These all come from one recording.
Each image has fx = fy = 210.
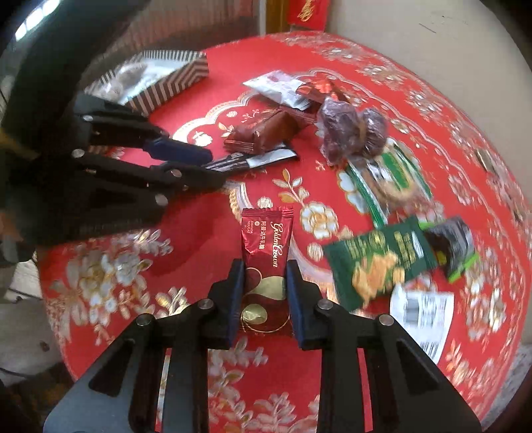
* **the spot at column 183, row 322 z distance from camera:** 6.5 cm.
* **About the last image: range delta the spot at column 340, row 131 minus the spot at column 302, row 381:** 4.6 cm.
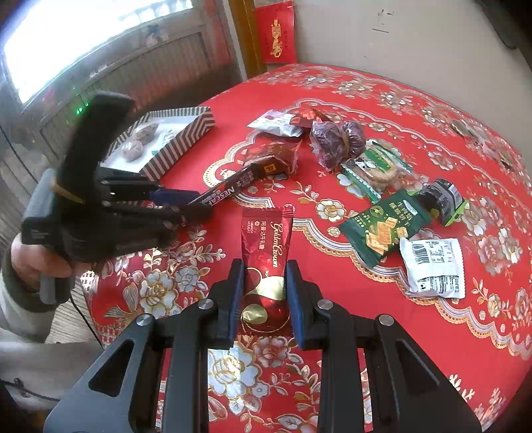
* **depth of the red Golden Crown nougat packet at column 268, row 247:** 12.3 cm.
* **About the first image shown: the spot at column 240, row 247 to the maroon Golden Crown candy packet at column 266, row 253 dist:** 2.8 cm.
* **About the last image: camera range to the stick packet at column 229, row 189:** 21.9 cm.
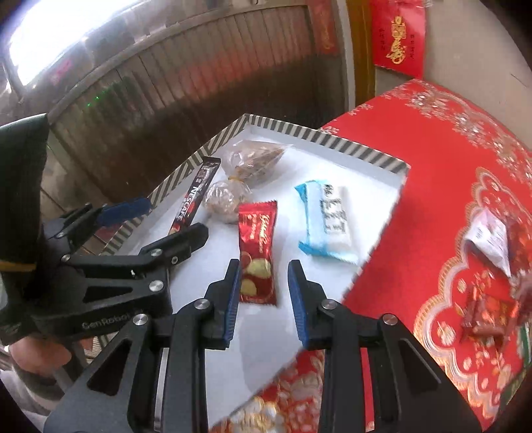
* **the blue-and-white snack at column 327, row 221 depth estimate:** 15.7 cm.
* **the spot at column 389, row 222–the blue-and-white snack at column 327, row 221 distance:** 6.7 cm.
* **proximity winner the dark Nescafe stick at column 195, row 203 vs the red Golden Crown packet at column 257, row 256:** The red Golden Crown packet.
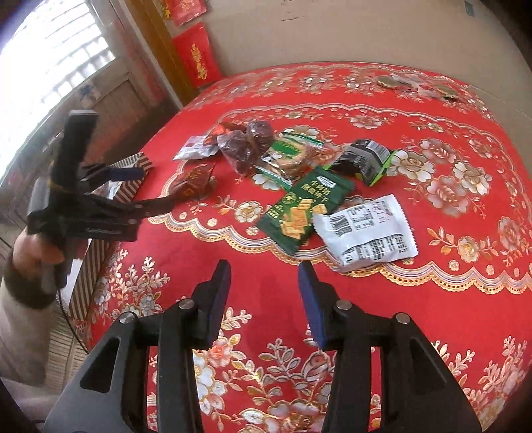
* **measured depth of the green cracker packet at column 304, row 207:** 18.5 cm.
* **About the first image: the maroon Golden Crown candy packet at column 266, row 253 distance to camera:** 12.0 cm.
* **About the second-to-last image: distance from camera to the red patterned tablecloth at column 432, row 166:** 18.4 cm.
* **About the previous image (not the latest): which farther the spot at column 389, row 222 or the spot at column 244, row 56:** The spot at column 244, row 56.
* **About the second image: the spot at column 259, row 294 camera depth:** 10.9 cm.
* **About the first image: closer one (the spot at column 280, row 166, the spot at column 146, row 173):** The spot at column 146, row 173.
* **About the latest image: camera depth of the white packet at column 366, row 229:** 14.6 cm.
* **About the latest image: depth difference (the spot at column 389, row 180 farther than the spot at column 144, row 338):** 12.0 cm.
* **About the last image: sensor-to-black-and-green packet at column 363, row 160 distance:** 17.2 cm.
